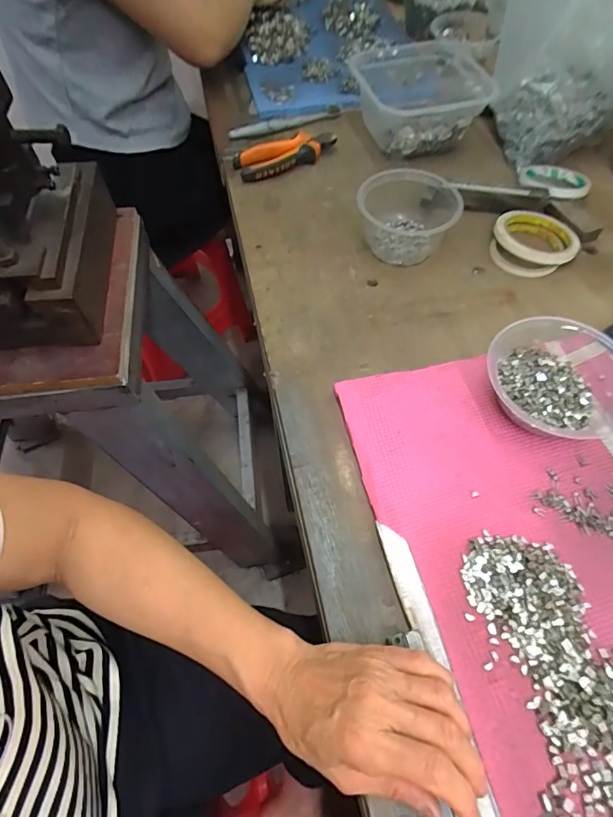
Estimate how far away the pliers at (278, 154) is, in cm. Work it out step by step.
Opposite edges: (235, 170), (337, 137)
Actual size parallel to the image plane: about 15.1 cm
Apparent size = sqrt((337 - 235)^2 + (170 - 137)^2) = 107 px
Focal length: about 450 px
Distance = focal length * actual size / apparent size = 450 * 15.1 / 107 = 63.5 cm
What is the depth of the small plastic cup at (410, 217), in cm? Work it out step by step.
Opposite edges: (357, 209), (464, 209)
Actual size parallel to the image plane: about 12.7 cm
Apparent size = 464 - 357 = 107 px
Distance = focal length * actual size / apparent size = 450 * 12.7 / 107 = 53.4 cm
